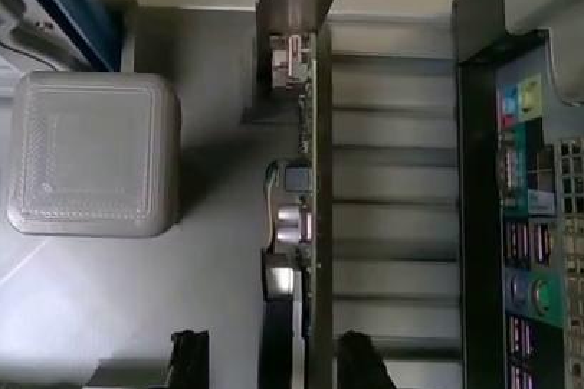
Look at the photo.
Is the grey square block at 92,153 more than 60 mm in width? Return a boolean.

False

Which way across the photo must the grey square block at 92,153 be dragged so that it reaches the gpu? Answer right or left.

right

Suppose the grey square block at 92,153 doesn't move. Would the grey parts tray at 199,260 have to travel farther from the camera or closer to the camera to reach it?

closer

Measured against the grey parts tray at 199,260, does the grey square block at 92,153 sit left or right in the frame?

left

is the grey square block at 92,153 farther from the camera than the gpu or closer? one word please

closer

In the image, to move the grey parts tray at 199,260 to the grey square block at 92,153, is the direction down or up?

up

